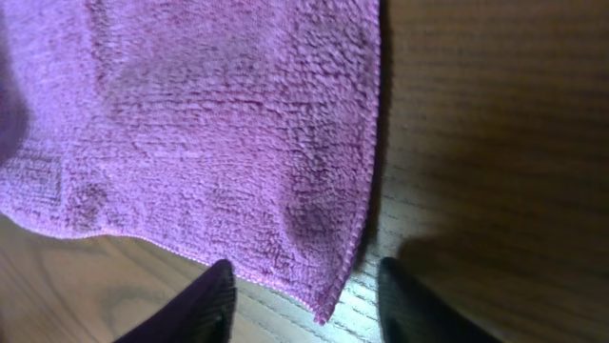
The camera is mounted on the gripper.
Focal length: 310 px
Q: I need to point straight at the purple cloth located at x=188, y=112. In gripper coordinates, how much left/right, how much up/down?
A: Move the gripper 43mm to the left and 42mm up.
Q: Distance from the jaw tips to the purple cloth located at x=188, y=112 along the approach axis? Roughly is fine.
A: I'd say 43mm.
